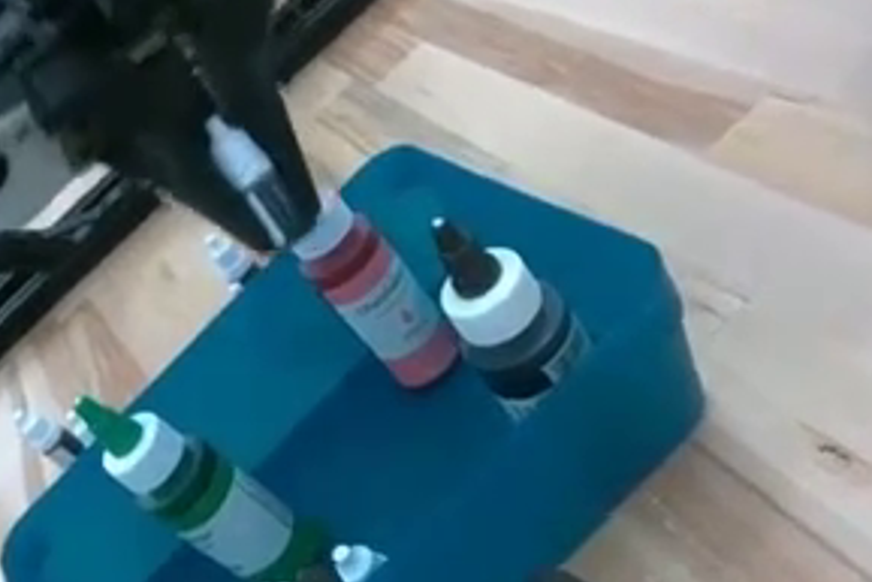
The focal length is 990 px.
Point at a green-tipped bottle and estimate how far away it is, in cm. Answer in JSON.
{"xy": [203, 496], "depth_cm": 36.0}
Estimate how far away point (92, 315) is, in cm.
68.1
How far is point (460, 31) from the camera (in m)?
0.603
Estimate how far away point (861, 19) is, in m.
0.404
